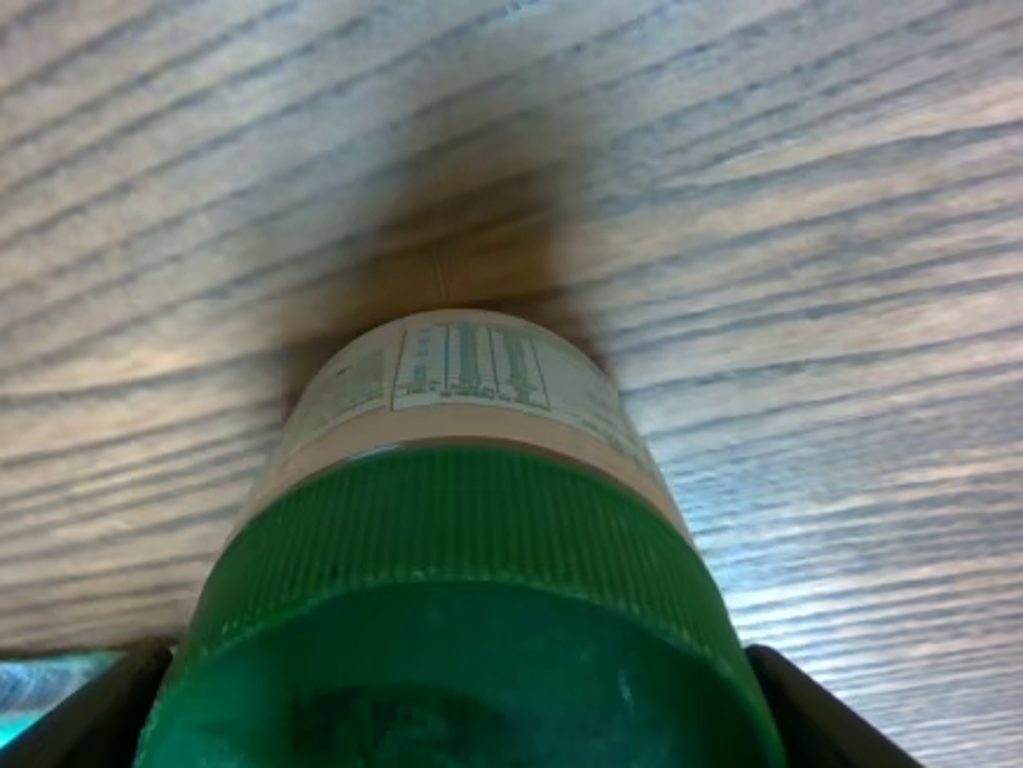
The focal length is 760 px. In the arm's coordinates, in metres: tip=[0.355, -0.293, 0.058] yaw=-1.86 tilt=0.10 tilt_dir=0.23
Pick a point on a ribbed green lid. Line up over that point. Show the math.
Ribbed green lid: at (464, 677)
Going straight down, the gripper lands at: (444, 478)
Gap right in the image ≈ 0.005 m
Gap up in the image ≈ 0.021 m, ignoring height (the point only appears below the landing spot because of the viewpoint)
Image right, in the arm's axes = (cos(yaw), sin(yaw)) = (cos(-1.86), sin(-1.86)) = (-0.285, -0.958)
Image up, in the arm's axes = (-sin(yaw), cos(yaw)) = (0.958, -0.285)
Move = gap right × image right + gap up × image up = 0.005 × (-0.285, -0.958) + 0.021 × (0.958, -0.285) = (0.019, -0.011) m
Target = tip + move = (0.355, -0.293) + (0.019, -0.011) = (0.374, -0.304) m
Length of the move = √(0.019² + (-0.011)²) = 0.022 m
Lined up to begin with (within 0.02 m)? 0.022 ≥ 0.02, so no
